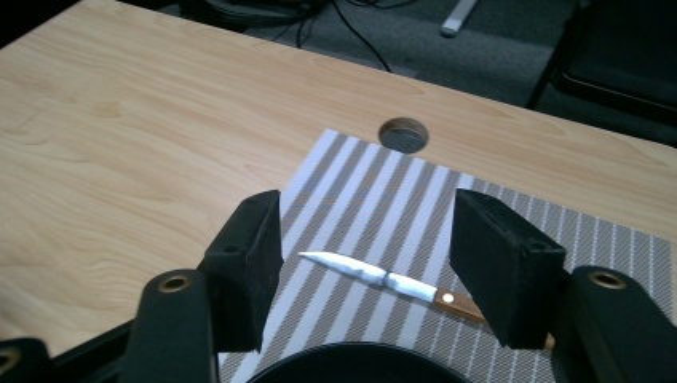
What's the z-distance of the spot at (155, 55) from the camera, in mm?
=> Approximately 441 mm
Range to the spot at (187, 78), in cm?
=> Approximately 41.0 cm
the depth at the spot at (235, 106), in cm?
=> Approximately 38.0 cm
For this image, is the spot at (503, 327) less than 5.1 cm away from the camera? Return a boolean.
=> False
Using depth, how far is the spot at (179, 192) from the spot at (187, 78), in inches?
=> Approximately 6.5 in
